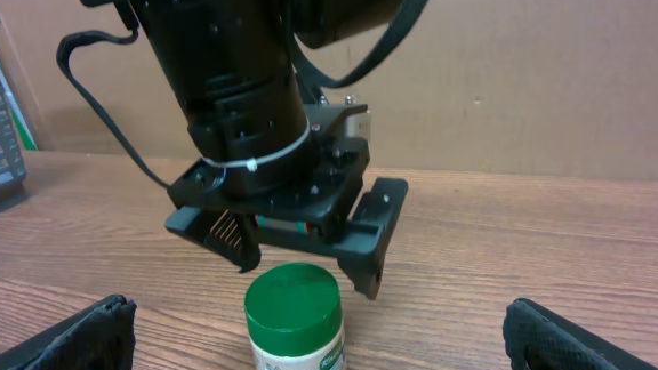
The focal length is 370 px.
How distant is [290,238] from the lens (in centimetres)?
18.3

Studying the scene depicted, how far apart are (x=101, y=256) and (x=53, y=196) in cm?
26.4

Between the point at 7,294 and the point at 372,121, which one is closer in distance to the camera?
the point at 7,294

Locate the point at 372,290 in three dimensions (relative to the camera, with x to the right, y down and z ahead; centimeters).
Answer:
(2.4, 5.8, 20.4)

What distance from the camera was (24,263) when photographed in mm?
456

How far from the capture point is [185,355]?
0.32m

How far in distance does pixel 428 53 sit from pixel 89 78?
688 millimetres

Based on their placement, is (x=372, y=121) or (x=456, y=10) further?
(x=372, y=121)

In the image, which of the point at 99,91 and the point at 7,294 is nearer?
the point at 7,294

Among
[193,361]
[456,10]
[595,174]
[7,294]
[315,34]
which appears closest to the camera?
[315,34]

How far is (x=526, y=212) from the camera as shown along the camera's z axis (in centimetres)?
47.8

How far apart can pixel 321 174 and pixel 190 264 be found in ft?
1.00

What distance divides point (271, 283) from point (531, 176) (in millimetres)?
477

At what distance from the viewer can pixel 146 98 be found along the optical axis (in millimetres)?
745

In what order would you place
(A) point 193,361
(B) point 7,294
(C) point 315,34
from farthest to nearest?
(B) point 7,294
(A) point 193,361
(C) point 315,34

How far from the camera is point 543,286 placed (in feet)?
1.18

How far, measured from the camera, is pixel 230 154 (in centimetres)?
16.8

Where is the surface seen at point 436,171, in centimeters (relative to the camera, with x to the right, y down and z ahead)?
(17.9, -2.2, 61.3)

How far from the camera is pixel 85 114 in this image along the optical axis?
811 mm

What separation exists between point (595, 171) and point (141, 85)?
0.82 m

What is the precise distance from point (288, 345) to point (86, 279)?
316 mm

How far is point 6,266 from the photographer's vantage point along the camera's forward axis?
0.45 m

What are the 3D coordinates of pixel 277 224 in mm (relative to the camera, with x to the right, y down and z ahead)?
(-25, 19, 182)
